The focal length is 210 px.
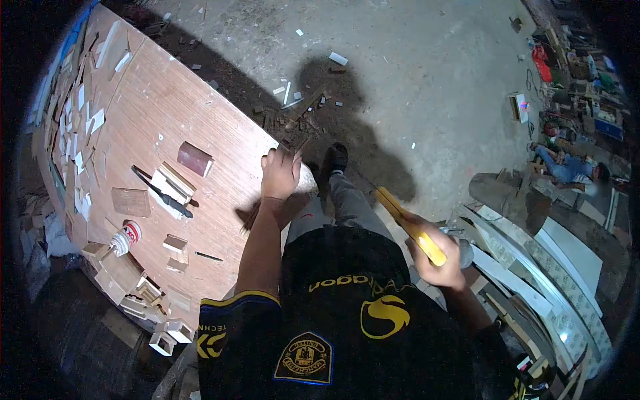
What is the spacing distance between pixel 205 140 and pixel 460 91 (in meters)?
1.726

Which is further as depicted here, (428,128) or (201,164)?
(428,128)

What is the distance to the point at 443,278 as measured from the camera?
26.0cm

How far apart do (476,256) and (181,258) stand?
2297 mm

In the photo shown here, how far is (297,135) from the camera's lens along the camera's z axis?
1161 mm

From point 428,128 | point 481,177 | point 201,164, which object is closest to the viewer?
point 201,164

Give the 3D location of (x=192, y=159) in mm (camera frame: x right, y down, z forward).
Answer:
(-365, -124, 438)

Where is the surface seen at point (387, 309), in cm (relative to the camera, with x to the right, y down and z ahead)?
(8.0, 14.6, 26.0)

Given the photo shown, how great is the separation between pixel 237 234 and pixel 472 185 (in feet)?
6.228

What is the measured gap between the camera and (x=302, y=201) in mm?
562

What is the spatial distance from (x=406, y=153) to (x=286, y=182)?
112.9 cm

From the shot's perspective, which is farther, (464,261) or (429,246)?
(464,261)

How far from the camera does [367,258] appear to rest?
449 mm

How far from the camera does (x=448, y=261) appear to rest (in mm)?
251

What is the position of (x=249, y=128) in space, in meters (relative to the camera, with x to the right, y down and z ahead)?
(-0.206, -0.198, 0.460)

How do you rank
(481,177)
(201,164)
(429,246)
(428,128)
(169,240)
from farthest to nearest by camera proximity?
1. (481,177)
2. (428,128)
3. (169,240)
4. (201,164)
5. (429,246)

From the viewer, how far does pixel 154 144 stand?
415mm

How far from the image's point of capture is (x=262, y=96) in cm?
106.3

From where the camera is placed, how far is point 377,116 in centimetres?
122.9

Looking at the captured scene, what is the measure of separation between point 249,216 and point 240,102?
89.9cm

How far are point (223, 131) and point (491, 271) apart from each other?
2.249 meters

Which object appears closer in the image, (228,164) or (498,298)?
(228,164)

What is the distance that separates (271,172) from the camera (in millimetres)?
469
